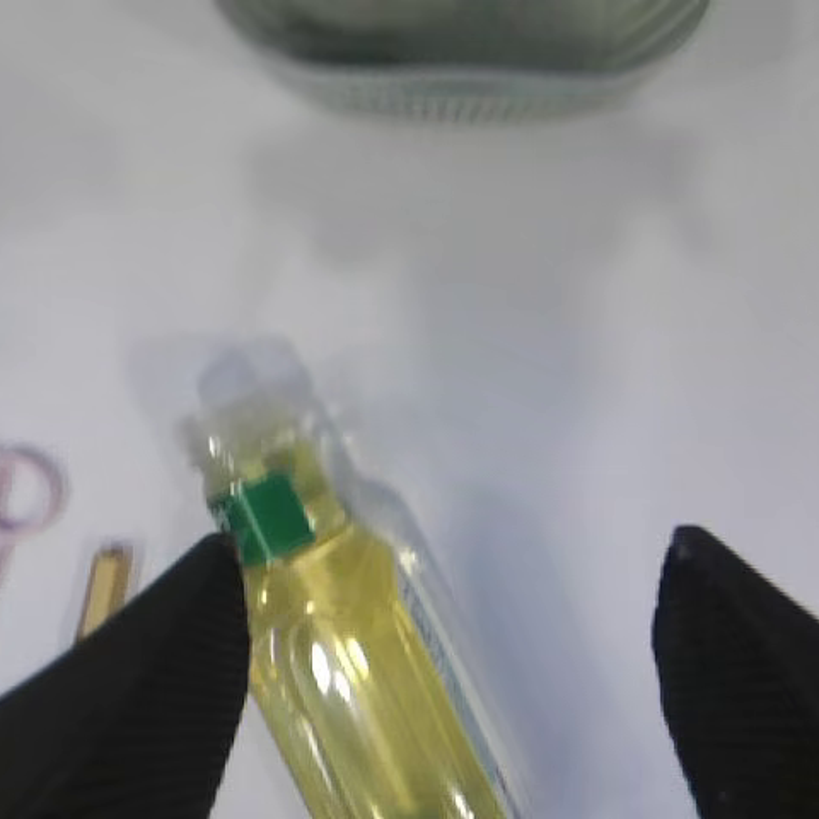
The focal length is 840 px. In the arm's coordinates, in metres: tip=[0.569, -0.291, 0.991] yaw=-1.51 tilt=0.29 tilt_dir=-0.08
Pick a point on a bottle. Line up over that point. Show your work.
Bottle: pixel (342, 649)
Going straight down, the gripper lands at: (415, 371)
Offset right in the image ≈ -0.026 m
Offset up in the image ≈ -0.083 m
Image right, in the arm's axes = (cos(yaw), sin(yaw)) = (cos(-1.51), sin(-1.51)) = (0.061, -0.998)
Image up, in the arm's axes = (-sin(yaw), cos(yaw)) = (0.998, 0.061)
Move = offset right × image right + offset up × image up = -0.026 × (0.061, -0.998) + (-0.083) × (0.998, 0.061) = (-0.084, 0.021) m
New position = tip + move = (0.569, -0.291) + (-0.084, 0.021) = (0.485, -0.270) m
Length of the move = √((-0.084)² + 0.021²) = 0.087 m
Lined up already (within 0.02 m)? 0.087 ≥ 0.02, so no
